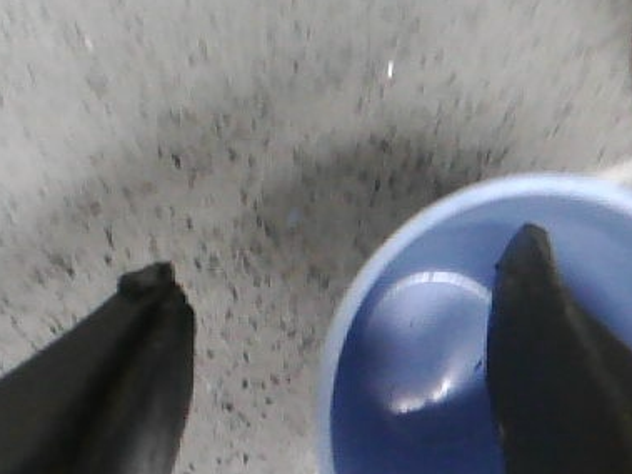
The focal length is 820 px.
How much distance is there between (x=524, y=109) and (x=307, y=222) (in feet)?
0.242

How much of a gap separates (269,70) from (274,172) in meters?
0.031

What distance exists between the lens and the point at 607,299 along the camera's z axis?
0.552ft

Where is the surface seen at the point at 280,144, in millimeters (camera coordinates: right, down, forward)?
(-10, -27, 241)

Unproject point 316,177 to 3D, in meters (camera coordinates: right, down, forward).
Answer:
(0.000, -0.017, 0.240)

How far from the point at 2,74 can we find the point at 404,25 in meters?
0.119

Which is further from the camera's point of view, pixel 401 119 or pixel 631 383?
pixel 401 119

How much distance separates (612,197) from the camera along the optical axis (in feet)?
0.442

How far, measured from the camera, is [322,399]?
133mm

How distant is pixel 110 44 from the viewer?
0.241 m

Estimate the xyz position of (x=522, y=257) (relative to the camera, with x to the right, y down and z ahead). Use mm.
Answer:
(30, 3, 117)

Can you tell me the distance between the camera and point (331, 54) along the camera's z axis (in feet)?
0.795

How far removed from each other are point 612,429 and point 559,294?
0.024 metres

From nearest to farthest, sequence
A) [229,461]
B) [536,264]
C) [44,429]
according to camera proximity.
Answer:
[44,429] < [536,264] < [229,461]

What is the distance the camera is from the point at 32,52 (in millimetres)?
240

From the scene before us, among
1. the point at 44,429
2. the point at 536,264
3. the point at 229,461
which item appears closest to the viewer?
the point at 44,429

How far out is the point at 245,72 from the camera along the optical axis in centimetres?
24.1

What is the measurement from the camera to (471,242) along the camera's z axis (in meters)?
0.186

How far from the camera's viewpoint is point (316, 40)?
242 mm

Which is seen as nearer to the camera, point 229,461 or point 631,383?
point 631,383

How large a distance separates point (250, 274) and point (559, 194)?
0.393 ft

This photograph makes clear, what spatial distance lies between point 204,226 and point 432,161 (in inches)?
2.74

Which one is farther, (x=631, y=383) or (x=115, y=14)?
(x=115, y=14)
